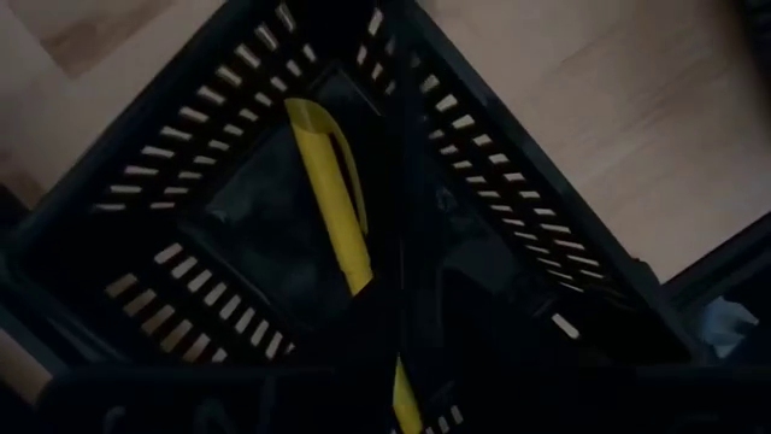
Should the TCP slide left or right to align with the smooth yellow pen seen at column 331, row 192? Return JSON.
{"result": "left"}
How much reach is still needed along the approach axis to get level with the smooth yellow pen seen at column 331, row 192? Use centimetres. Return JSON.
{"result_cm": 4.1}
